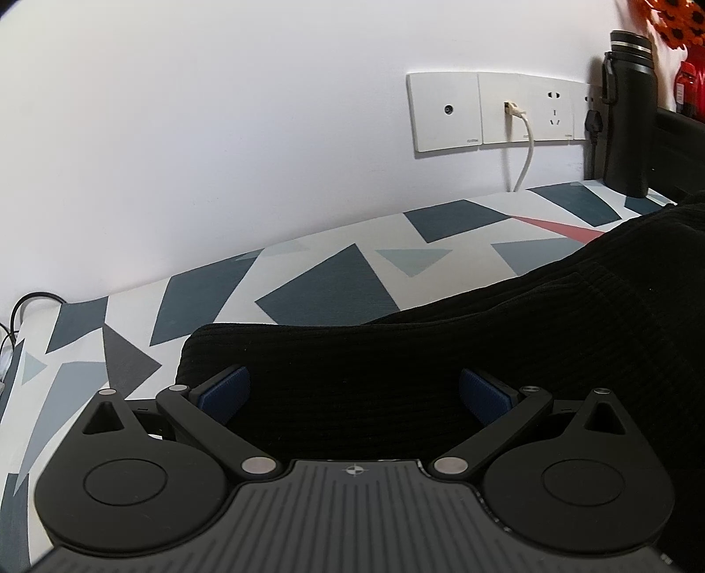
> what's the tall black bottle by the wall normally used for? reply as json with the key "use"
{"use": "holding drinks"}
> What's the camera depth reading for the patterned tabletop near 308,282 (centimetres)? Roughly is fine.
28
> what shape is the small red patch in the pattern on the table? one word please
triangle
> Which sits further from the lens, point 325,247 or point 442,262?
point 325,247
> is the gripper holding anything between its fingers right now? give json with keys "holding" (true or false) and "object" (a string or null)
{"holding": false, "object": null}
